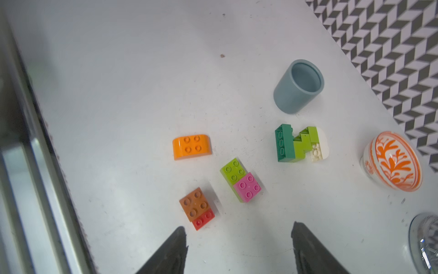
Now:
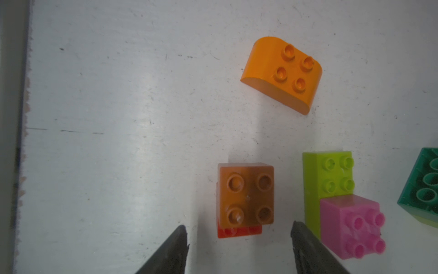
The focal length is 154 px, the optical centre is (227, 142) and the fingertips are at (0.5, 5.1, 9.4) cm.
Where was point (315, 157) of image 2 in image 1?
[222, 169]
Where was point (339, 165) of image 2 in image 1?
[233, 166]
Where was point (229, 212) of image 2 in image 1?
[189, 213]
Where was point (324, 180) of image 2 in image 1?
[230, 176]
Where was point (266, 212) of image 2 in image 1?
[203, 204]
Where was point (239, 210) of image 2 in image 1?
[195, 211]
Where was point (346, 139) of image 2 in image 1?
[237, 151]
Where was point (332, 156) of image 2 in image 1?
[227, 165]
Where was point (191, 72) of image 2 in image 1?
[151, 171]
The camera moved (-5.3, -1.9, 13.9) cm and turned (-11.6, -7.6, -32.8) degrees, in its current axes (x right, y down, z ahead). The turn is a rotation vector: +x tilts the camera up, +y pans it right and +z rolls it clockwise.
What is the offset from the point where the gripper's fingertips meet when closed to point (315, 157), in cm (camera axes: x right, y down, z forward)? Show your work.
Match in image 1: (222, 169)
Lens distortion: small
Corrected for the turn = (222, 169) rotated by (11.6, 7.6, 32.8) degrees = (236, 138)
Disparity in x = 236 - 315 = -79 px
Pixels from centre = 236 - 227 = 9 px
Depth = (focal length · move right - pixels from centre · move ahead) / disparity = (154 · (-5.3) - 9 · 13.9) / (-79) = (-816.2 - 125.1) / (-79) = -941.3 / (-79) = 11.9 cm
Right of the camera = (x - centre x) · depth / focal length = (315 - 227) · 11.9 / 154 = 6.8 cm
Down from the camera = (y - centre y) · depth / focal length = (157 - 142) · 11.9 / 154 = 1.2 cm
Offset = (right, down, depth) - fingertips = (6.8, 1.2, 11.9) - (0.5, 5.1, 9.4) = (6.3, -3.9, 2.5) cm
Between the fingers? no
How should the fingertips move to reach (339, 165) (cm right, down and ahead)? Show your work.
Match in image 1: (233, 166)
Lens distortion: small
Corrected for the turn = (233, 166) rotated by (11.6, 7.6, 32.8) degrees = (247, 141)
Disparity in x = 247 - 339 = -92 px
Pixels from centre = 247 - 227 = 20 px
Depth = (focal length · move right - pixels from centre · move ahead) / disparity = (154 · (-5.3) - 20 · 13.9) / (-92) = (-816.2 - 278) / (-92) = -1094.2 / (-92) = 11.9 cm
Right of the camera ≈ 8.6 cm
Down from the camera ≈ 1.6 cm
Offset = (right, down, depth) - fingertips = (8.6, 1.6, 11.9) - (0.5, 5.1, 9.4) = (8.1, -3.5, 2.5) cm
Between the fingers? no
